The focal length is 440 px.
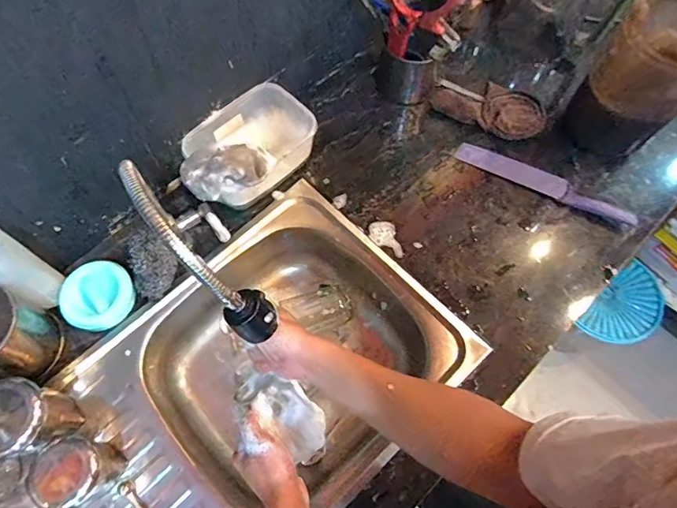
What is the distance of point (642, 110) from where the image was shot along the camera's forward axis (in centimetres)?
70.2

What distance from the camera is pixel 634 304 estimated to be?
1.351 m

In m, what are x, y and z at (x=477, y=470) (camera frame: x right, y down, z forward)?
(0.127, 0.199, 0.417)

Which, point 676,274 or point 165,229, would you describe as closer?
point 165,229

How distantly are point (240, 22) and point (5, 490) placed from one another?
2.267 ft

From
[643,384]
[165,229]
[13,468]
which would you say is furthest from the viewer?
[643,384]

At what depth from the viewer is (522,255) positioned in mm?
721

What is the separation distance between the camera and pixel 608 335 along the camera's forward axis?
1321mm

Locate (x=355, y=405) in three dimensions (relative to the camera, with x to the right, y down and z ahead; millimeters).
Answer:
(18, 165, 489)

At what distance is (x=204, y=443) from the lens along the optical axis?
663mm

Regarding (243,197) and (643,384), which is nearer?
(243,197)

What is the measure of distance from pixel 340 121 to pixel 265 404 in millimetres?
518

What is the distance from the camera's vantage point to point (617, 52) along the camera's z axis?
646mm

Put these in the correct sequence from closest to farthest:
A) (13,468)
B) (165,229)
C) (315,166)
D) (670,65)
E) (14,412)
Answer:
(165,229)
(14,412)
(13,468)
(670,65)
(315,166)

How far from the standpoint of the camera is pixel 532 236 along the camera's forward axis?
2.401ft

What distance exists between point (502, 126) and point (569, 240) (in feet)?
0.742

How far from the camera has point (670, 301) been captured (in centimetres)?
146.6

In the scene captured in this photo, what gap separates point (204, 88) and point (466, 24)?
22.18 inches

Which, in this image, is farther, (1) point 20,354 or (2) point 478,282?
(2) point 478,282

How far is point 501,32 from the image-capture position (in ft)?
2.999

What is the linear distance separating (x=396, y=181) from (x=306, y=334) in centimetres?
36.4

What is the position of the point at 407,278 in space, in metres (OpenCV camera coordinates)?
(0.104, 0.037, 0.692)

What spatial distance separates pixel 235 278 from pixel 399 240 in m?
0.305
